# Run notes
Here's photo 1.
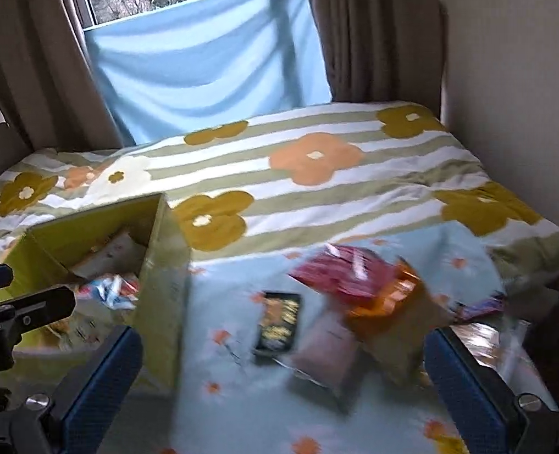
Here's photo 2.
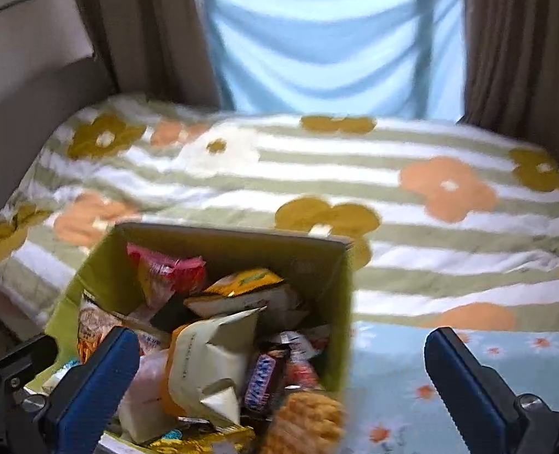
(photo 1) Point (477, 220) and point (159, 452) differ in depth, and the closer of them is point (159, 452).
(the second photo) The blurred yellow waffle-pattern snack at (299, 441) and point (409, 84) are 148.5 centimeters apart.
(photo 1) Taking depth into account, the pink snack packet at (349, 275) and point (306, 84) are 140.5 centimeters apart.
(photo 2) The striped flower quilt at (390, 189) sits 89.1 centimeters from the camera.
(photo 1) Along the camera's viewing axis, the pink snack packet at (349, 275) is 37.5 centimeters out.
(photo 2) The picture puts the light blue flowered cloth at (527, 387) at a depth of 30.0 centimeters.
